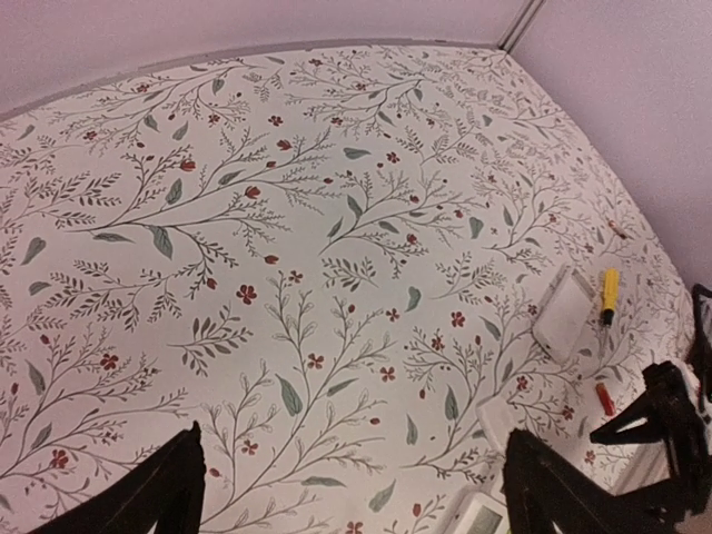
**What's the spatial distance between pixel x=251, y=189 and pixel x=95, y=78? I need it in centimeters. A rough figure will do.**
29 cm

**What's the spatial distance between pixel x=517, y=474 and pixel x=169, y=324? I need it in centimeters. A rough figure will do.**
27 cm

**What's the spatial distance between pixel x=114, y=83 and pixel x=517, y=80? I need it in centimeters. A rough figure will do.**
70 cm

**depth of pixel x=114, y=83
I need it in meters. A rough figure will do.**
0.37 m

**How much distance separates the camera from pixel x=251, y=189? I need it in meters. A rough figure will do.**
0.36 m

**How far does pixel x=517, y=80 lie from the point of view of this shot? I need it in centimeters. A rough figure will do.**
66 cm

